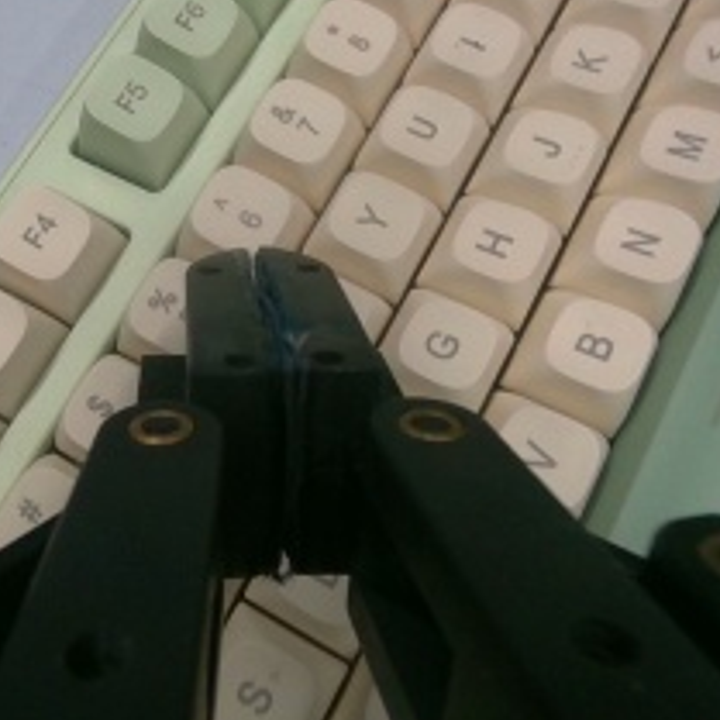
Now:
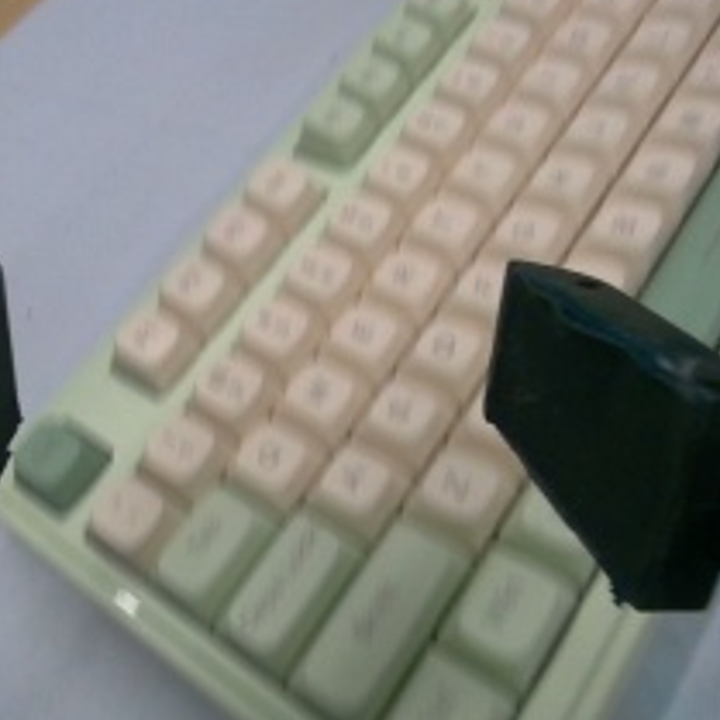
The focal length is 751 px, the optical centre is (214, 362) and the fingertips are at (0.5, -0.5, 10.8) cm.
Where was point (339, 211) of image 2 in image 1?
[144, 294]
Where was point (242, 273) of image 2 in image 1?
out of view
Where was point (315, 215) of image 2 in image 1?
[105, 289]
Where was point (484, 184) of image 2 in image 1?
[373, 247]
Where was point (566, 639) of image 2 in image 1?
out of view
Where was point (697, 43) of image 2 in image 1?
out of view
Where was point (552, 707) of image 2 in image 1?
out of view
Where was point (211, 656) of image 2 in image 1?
out of view
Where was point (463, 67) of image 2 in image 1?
[340, 9]
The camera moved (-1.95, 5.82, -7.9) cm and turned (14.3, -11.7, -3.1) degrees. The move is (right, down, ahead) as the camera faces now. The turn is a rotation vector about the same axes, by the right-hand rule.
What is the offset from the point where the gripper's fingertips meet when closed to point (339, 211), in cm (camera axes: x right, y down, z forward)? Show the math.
In image 1: (144, 294)
Lens distortion: small
With the camera's turn undone = (144, 294) rotated by (-14.3, 11.7, 3.1) degrees = (297, 484)
Disparity in y = 484 - 211 = 273 px
Pixels from centre = 484 - 362 = 122 px
Depth = (focal length * move down - pixels from centre * move ahead) / disparity = (751 * 5.82 - 122 * (-7.9)) / 273 = (4370.82 - (-963.8)) / 273 = 5334.62 / 273 = 19.5 cm
Right of the camera = (x - centre x) * depth / focal length = (339 - 214) * 19.5 / 751 = 3.2 cm
Down from the camera = (y - centre y) * depth / focal length = (211 - 362) * 19.5 / 751 = -3.9 cm
Offset = (right, down, depth) - fingertips = (3.2, -3.9, 19.5) - (0.5, -0.5, 10.8) = (2.7, -3.4, 8.7) cm
Is that point where the fingertips would close? no
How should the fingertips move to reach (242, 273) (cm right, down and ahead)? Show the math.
In image 1: out of view, so can't triangulate
Depth by eye: about 19.8 cm
Right of the camera = (x - centre x) * depth / focal length = (242 - 214) * 19.8 / 751 = 0.7 cm
Down from the camera = (y - centre y) * depth / focal length = (273 - 362) * 19.8 / 751 = -2.3 cm
Offset = (right, down, depth) - fingertips = (0.7, -2.3, 19.8) - (0.5, -0.5, 10.8) = (0.2, -1.8, 9.0) cm
Is that point where the fingertips would close? no
